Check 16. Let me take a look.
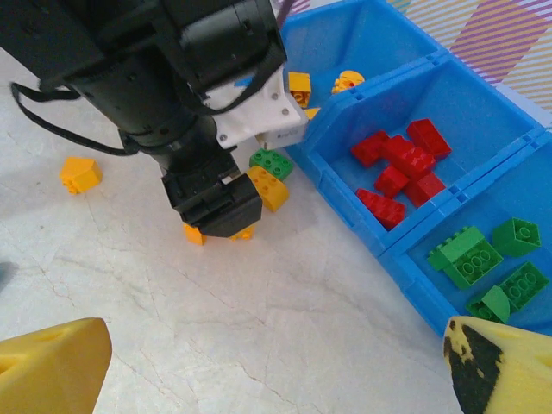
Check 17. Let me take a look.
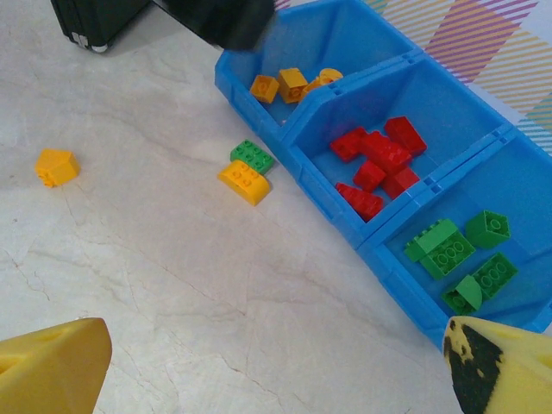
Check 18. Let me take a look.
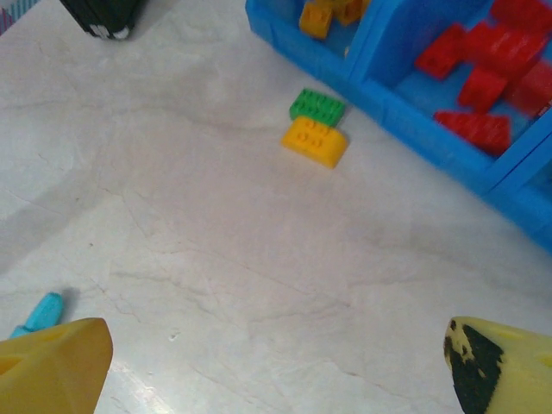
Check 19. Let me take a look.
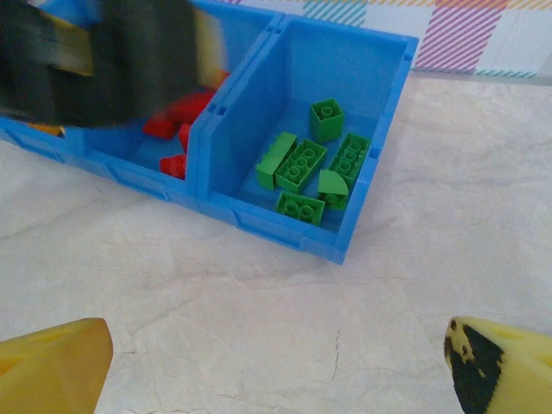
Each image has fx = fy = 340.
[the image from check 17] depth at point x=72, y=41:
494mm
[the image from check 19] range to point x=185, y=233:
374mm
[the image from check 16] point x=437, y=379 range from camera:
348mm
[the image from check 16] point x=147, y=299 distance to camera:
352mm
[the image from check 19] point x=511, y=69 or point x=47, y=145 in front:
Point x=47, y=145
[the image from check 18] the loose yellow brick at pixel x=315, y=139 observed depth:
336mm
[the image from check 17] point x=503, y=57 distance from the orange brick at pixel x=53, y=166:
590mm
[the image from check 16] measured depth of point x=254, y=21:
175mm
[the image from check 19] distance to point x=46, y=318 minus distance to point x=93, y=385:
245mm
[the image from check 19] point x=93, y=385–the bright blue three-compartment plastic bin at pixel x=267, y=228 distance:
242mm
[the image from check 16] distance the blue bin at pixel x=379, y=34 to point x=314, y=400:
488mm
